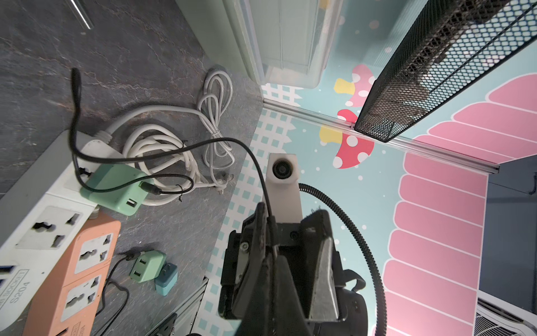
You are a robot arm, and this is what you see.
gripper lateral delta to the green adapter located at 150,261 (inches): left: 8
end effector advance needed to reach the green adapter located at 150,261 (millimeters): 155
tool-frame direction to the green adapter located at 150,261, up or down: down
